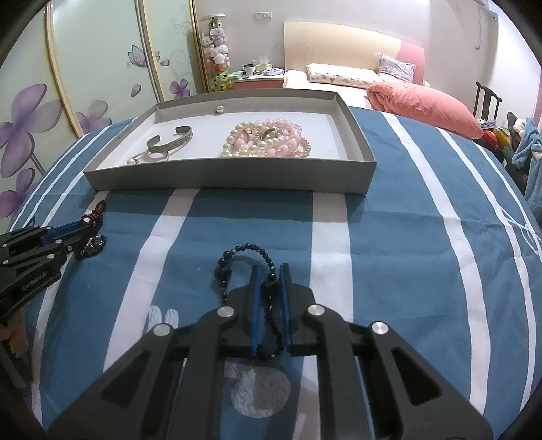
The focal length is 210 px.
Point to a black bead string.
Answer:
(271, 305)

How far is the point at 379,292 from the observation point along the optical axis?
114 millimetres

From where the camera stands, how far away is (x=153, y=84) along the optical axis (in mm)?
1108

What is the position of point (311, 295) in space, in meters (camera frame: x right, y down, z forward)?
(0.019, 0.034, 0.090)

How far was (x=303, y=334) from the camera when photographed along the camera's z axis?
6.6 centimetres

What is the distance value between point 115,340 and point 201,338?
10.4cm

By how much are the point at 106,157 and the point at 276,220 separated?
0.259 m

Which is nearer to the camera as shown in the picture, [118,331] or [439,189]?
[118,331]

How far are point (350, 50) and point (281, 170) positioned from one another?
2.124m

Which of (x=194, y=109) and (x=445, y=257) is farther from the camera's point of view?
(x=194, y=109)

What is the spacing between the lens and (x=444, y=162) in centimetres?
20.6

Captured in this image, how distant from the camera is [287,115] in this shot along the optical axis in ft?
0.907

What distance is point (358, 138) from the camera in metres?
0.186

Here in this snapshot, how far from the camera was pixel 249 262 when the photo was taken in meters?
0.135

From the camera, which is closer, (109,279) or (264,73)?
(109,279)

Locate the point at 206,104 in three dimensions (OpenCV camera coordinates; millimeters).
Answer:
(-108, -195, 299)

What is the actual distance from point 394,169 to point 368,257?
4.79 inches

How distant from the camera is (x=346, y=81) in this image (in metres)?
1.312
